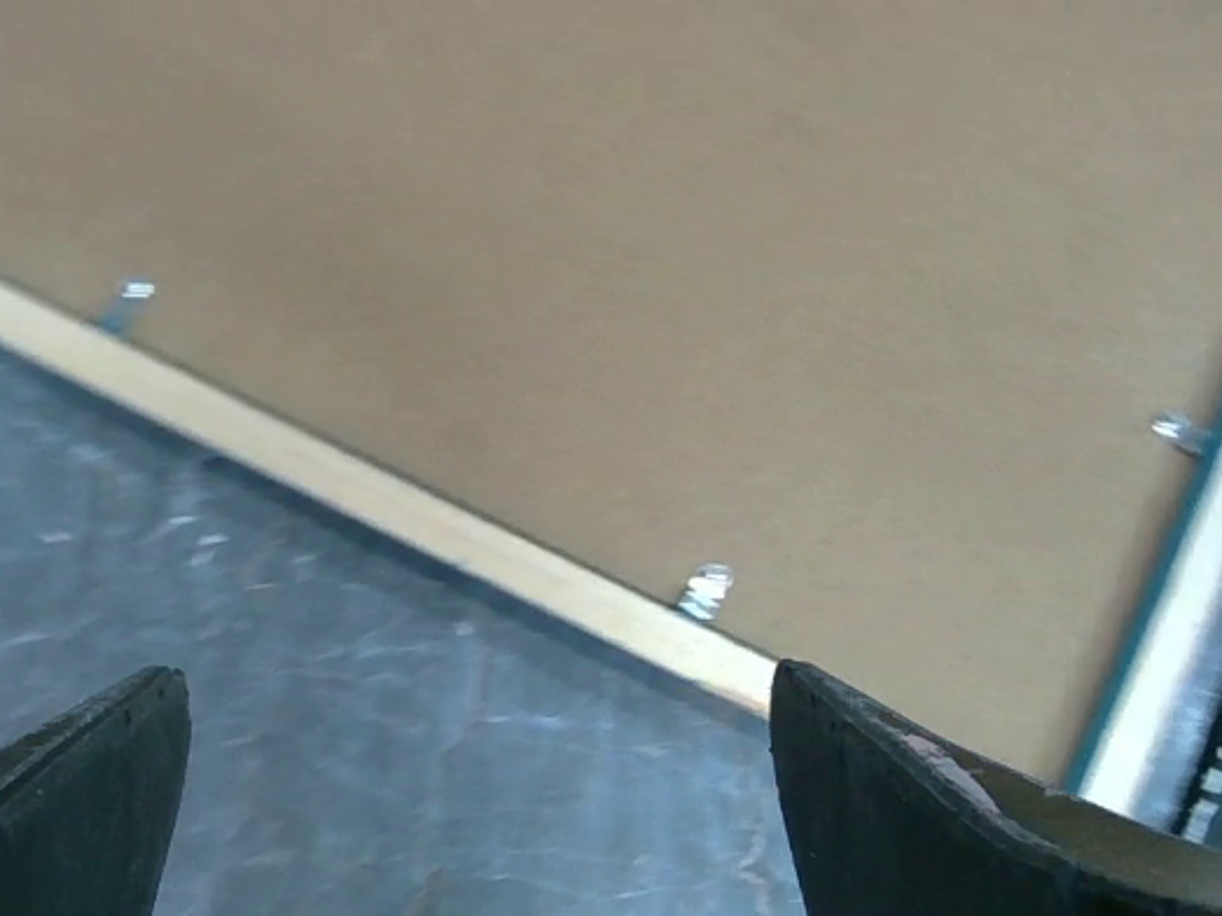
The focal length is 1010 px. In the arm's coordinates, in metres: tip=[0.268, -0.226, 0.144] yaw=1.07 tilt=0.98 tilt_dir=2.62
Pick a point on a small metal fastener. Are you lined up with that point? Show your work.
Small metal fastener: at (702, 597)
Where the gripper would land if lowered straight down: (469, 678)
Gap right in the picture ≈ 0.065 m
Gap up in the picture ≈ 0.022 m
Picture right, in the arm's axes = (cos(yaw), sin(yaw)) = (cos(1.07), sin(1.07)) = (0.480, 0.877)
Picture up, in the arm's axes = (-sin(yaw), cos(yaw)) = (-0.877, 0.480)
Move = gap right * picture right + gap up * picture up = 0.065 * (0.480, 0.877) + 0.022 * (-0.877, 0.480) = (0.012, 0.068) m
Target = tip + move = (0.268, -0.226) + (0.012, 0.068) = (0.280, -0.158) m
Length of the move = sqrt(0.012^2 + 0.068^2) = 0.069 m
Lined up (within 0.02 m)? 0.069 >= 0.02, so no
